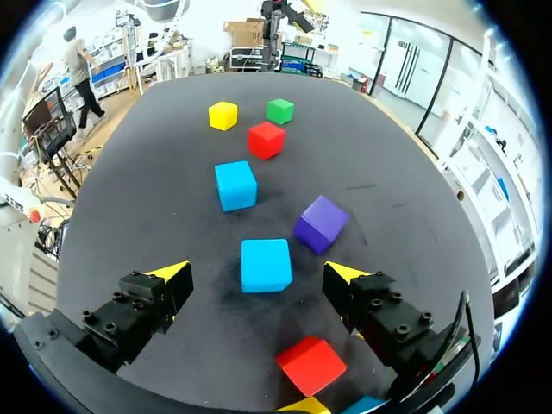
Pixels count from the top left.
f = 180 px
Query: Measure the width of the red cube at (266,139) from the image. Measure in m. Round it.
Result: Around 0.04 metres across.
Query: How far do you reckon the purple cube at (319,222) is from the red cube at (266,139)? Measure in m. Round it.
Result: roughly 0.11 metres
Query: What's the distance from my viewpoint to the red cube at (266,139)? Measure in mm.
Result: The red cube at (266,139) sits about 185 millimetres away.
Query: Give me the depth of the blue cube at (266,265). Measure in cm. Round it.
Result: It's 10 centimetres away.
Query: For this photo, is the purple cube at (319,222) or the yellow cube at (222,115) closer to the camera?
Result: Pretty sure it's the purple cube.
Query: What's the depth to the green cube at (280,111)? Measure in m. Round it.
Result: Looks like 0.25 metres.
